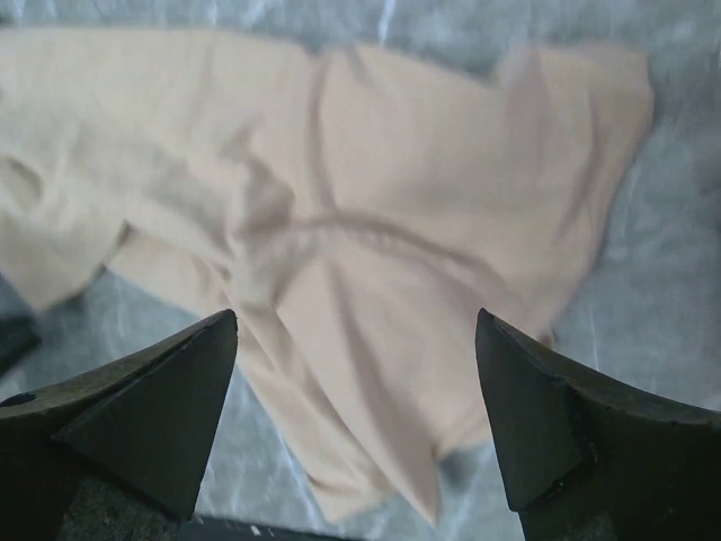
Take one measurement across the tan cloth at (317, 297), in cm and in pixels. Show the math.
Real span: about 26.7 cm
Opposite edges: (311, 485), (326, 53)
Apparent span = sqrt((326 - 311)^2 + (485 - 53)^2) = 432 px
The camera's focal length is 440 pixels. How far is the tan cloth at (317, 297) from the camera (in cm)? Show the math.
Distance = focal length * real span / apparent span = 440 * 26.7 / 432 = 27.2 cm
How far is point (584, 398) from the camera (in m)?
0.077
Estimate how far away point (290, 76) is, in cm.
25.2
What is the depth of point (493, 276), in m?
0.241
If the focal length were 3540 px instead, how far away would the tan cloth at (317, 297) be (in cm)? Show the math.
Distance = focal length * real span / apparent span = 3540 * 26.7 / 432 = 218.8 cm
